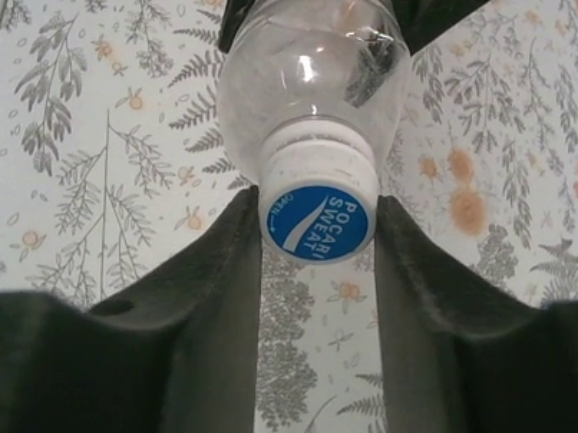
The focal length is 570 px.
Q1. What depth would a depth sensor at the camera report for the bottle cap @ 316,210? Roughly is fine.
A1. 13 centimeters

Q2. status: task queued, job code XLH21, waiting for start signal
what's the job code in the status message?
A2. the job code is XLH21.

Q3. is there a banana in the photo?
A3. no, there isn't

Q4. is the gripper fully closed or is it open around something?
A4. open around something

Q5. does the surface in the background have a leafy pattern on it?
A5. yes, it does

